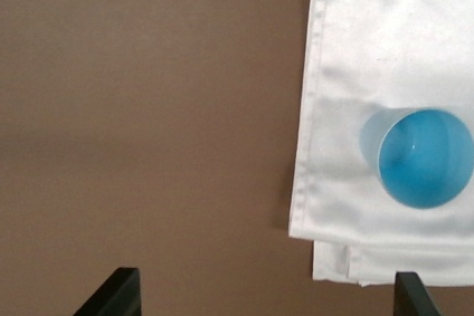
So is the cup at pixel <422, 156> left of the fingers, or right of them? right
Please tell me the depth of the cup at pixel <422, 156> as seen from the camera. 38.9 cm
in my own camera frame should I move up or down so I'm pointing straight at the cup at pixel <422, 156> up
